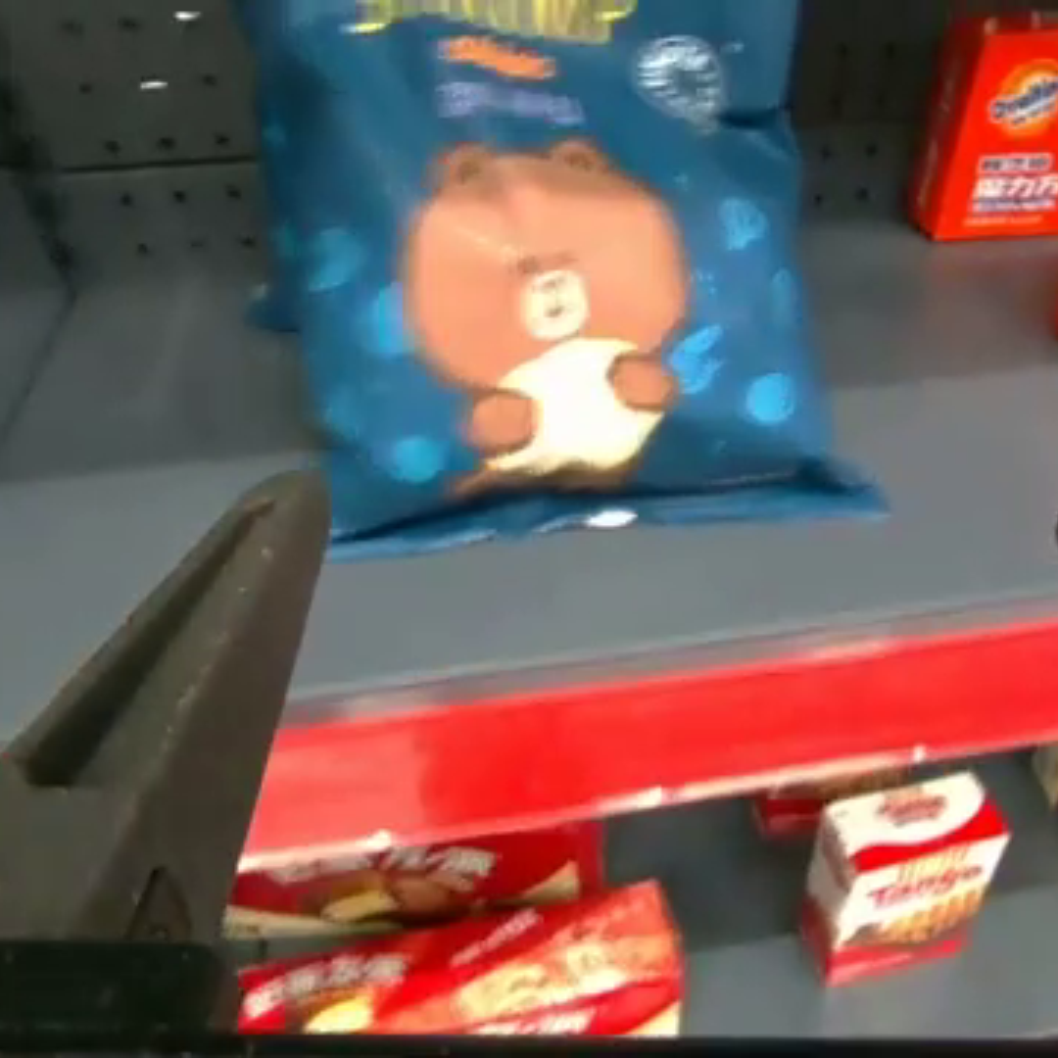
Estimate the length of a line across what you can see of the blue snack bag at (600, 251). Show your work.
Physical size ~ 16.3 cm
Edges: (282, 279), (792, 235)
Size in the image = sqrt((792 - 282)**2 + (279 - 235)**2) = 512 px
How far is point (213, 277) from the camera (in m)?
0.460
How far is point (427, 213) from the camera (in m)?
0.272
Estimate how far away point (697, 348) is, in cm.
30.3
